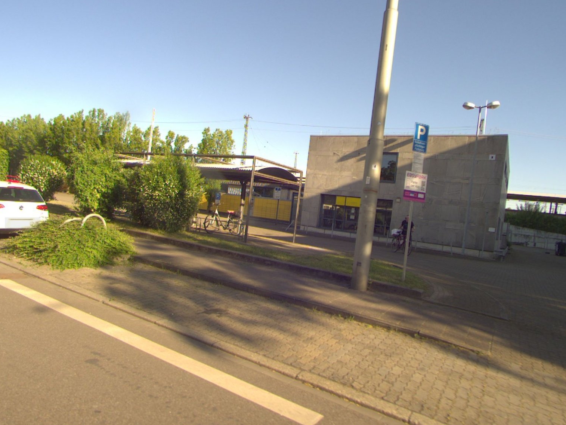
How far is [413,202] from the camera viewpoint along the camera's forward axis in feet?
25.9

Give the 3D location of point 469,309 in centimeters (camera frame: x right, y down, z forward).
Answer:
(333, 167, 649)

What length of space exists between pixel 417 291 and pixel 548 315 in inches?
106

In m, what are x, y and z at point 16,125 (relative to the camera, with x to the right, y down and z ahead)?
(-39.61, -12.43, 56.05)

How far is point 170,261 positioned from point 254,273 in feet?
6.39

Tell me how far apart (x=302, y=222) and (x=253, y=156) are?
1481cm

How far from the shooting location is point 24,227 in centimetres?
943

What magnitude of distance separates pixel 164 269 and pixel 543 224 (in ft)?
243

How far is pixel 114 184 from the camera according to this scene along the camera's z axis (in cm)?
1328

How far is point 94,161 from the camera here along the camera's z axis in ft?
45.4

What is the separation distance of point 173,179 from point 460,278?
30.3 feet

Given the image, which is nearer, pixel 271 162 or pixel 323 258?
pixel 323 258

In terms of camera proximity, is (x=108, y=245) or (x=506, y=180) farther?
(x=506, y=180)

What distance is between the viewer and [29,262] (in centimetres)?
749

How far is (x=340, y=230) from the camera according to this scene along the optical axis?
82.5ft

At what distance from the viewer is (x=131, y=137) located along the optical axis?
40.2m

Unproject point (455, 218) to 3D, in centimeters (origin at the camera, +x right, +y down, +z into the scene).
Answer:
(1005, 36, 2122)

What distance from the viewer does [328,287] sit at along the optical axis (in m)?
7.29

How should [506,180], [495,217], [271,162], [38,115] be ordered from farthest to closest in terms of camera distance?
[38,115]
[506,180]
[495,217]
[271,162]

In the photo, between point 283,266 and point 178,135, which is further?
point 178,135

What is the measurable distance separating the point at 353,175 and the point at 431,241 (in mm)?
6446

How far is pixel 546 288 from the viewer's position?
11.3 metres

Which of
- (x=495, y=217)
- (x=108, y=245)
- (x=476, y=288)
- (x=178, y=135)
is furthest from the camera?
(x=178, y=135)
